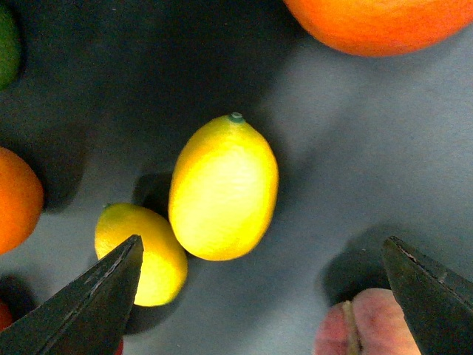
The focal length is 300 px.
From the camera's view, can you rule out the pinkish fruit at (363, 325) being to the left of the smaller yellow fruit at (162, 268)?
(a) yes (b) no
(a) yes
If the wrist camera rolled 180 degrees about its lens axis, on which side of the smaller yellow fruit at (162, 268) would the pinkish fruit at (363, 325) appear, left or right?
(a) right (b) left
(b) left
